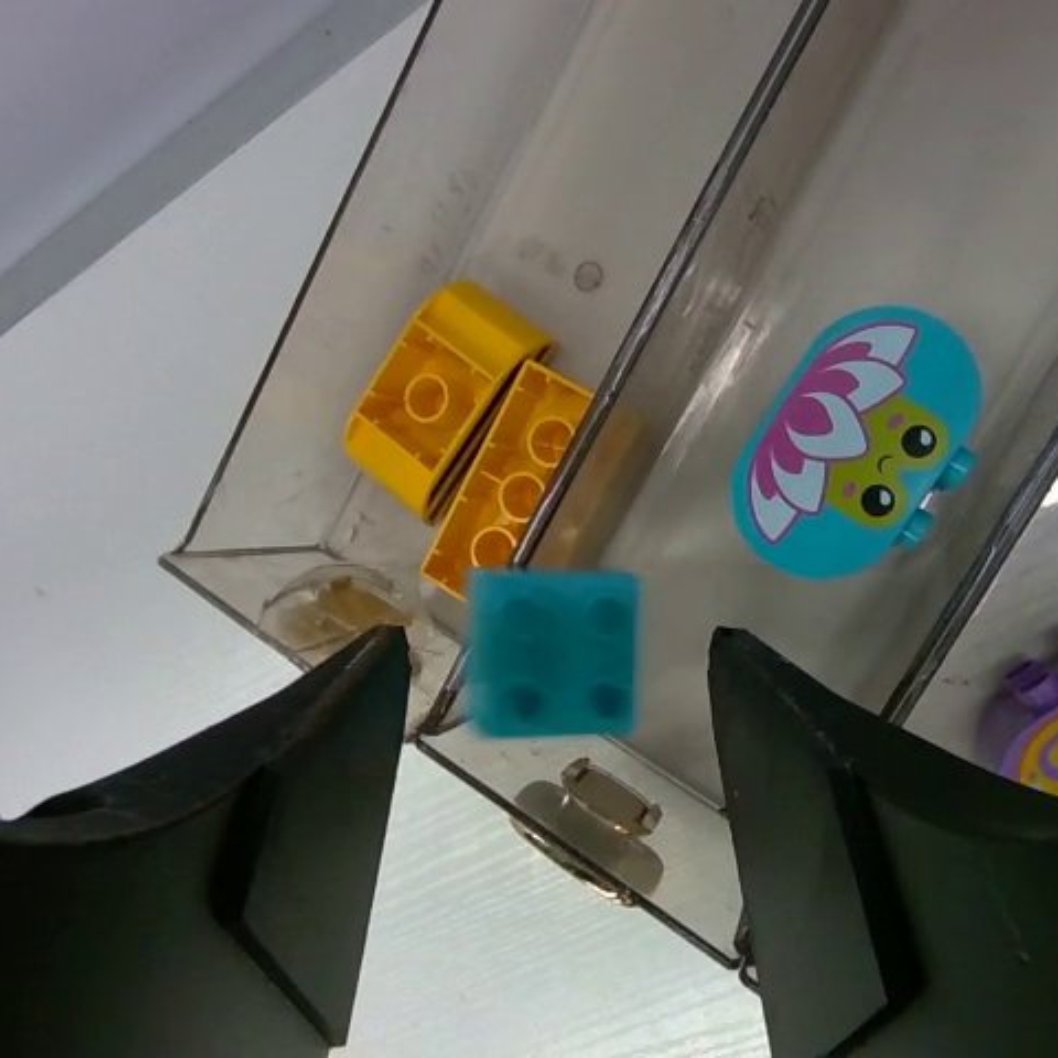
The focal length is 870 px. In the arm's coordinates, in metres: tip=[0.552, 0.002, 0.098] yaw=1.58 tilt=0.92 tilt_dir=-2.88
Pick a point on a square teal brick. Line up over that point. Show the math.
Square teal brick: pixel (556, 649)
Spot straight below the gripper: (554, 646)
Gap right in the image ≈ 0.003 m
Gap up in the image ≈ 0.001 m
Image right, in the arm's axes = (cos(yaw), sin(yaw)) = (cos(1.58), sin(1.58)) = (-0.009, 1.000)
Image up, in the arm's axes = (-sin(yaw), cos(yaw)) = (-1.000, -0.009)
Move = gap right * image right + gap up * image up = 0.003 * (-0.009, 1.000) + 0.001 * (-1.000, -0.009) = (-0.001, 0.003) m
Goal = tip + move = (0.552, 0.002) + (-0.001, 0.003) = (0.551, 0.005) m
Length of the move = sqrt((-0.001)^2 + 0.003^2) = 0.003 m
Lined up before the move (within 0.02 m)? 0.003 < 0.02, so yes
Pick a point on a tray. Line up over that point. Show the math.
Tray: pixel (521, 133)
Spot straight below the gripper: (554, 646)
Gap right in the image ≈ -0.039 m
Gap up in the image ≈ 0.135 m
Image right, in the arm's axes = (cos(yaw), sin(yaw)) = (cos(1.58), sin(1.58)) = (-0.009, 1.000)
Image up, in the arm's axes = (-sin(yaw), cos(yaw)) = (-1.000, -0.009)
Move = gap right * image right + gap up * image up = -0.039 * (-0.009, 1.000) + 0.135 * (-1.000, -0.009) = (-0.135, -0.040) m
Goal = tip + move = (0.552, 0.002) + (-0.135, -0.040) = (0.417, -0.038) m
Length of the move = sqrt((-0.135)^2 + (-0.040)^2) = 0.141 m
Lined up before the move (within 0.02 m)? 0.141 >= 0.02, so no
